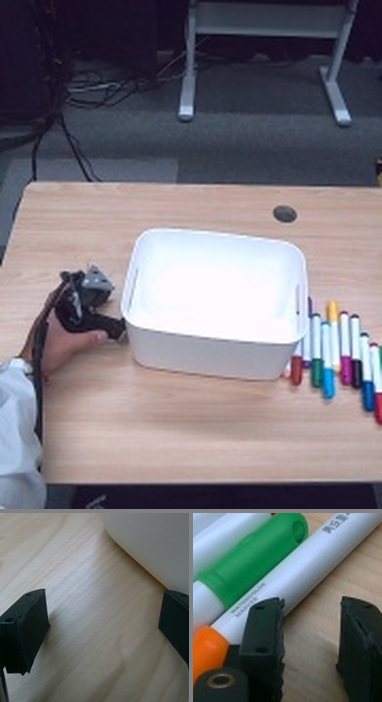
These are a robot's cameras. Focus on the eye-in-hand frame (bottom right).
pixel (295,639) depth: 117 millimetres
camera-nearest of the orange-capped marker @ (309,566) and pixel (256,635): pixel (256,635)
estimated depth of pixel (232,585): 108 millimetres
